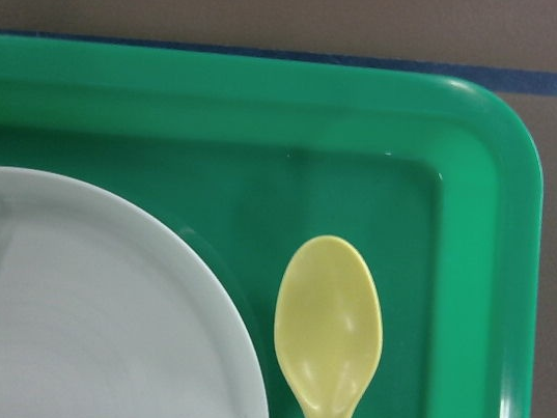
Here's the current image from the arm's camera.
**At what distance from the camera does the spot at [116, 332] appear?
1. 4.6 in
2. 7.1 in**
2. 7.1 in

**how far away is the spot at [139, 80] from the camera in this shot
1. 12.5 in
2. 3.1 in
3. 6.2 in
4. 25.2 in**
3. 6.2 in

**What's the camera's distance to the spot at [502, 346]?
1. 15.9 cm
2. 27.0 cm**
1. 15.9 cm

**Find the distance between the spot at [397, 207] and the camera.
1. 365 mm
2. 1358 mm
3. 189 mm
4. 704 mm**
3. 189 mm

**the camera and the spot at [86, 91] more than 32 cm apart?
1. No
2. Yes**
1. No

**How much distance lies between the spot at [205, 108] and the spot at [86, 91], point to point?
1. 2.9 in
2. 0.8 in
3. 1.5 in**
3. 1.5 in

